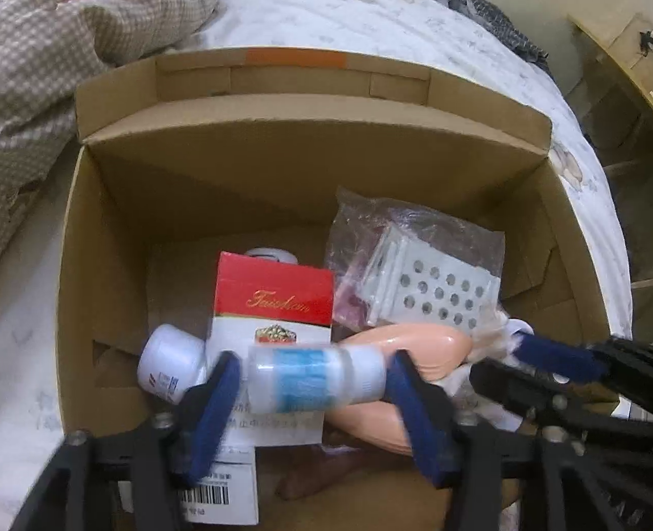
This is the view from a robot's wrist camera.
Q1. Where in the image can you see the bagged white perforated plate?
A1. <426, 282>

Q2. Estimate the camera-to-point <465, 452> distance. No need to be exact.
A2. That's 64 mm.

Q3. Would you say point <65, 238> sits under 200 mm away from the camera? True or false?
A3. true

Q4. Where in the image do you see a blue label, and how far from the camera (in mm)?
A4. <314, 385>, 115 mm

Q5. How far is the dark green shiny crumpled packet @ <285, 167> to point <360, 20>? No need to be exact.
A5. I can't find the dark green shiny crumpled packet in this picture.

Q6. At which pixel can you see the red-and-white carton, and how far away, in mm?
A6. <275, 308>, 140 mm

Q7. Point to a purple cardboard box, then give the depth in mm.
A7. I'd need a view that shows the purple cardboard box, and this one doesn't.

